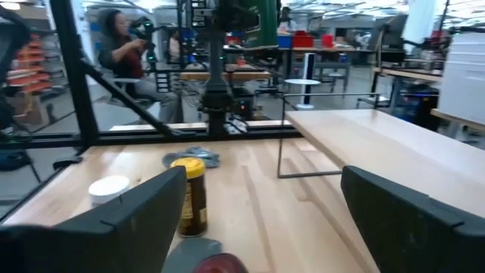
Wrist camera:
To touch the yellow-lidded jar at (192, 224), the robot must shift its gripper 0.082 m to the left, 0.187 m down and 0.193 m forward.
